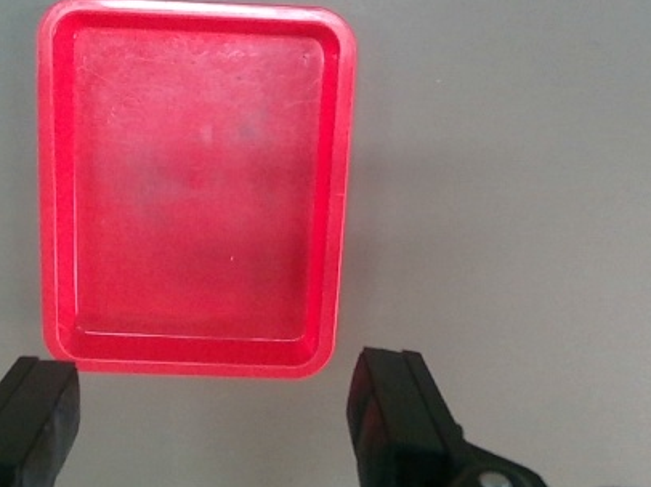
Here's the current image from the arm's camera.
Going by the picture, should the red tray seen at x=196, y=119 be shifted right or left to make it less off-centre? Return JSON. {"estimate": "right"}
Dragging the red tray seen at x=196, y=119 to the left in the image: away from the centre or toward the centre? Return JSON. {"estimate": "away from the centre"}
